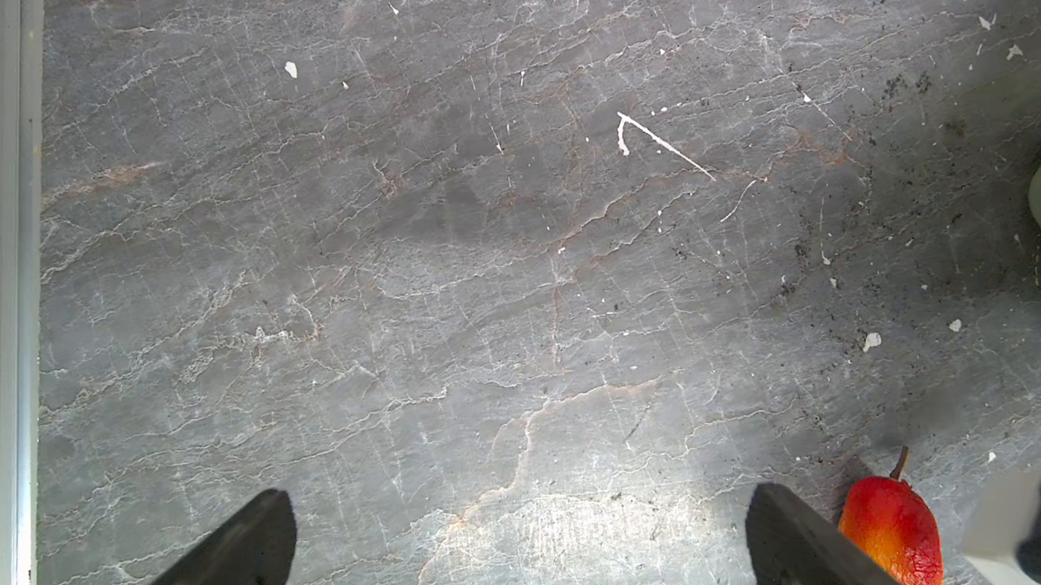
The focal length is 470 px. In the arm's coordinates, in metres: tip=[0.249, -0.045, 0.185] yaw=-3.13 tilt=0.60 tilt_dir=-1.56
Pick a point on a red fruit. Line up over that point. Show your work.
Red fruit: at (887, 521)
Spot straight below the gripper: (518, 395)
Error right in the picture ≈ 0.185 m
Error up in the picture ≈ -0.056 m
Picture right, in the arm's axes = (cos(yaw), sin(yaw)) = (cos(-3.13), sin(-3.13)) = (-1.000, -0.012)
Picture up, in the arm's axes = (-sin(yaw), cos(yaw)) = (0.012, -1.000)
Move = error right × picture right + error up × picture up = 0.185 × (-1.000, -0.012) + (-0.056) × (0.012, -1.000) = (-0.186, 0.054) m
Goal = tip + move = (0.249, -0.045) + (-0.186, 0.054) = (0.063, 0.009) m
Length of the move = √((-0.186)² + 0.054²) = 0.194 m
Lined up to begin with (within 0.02 m)? 0.194 ≥ 0.02, so no
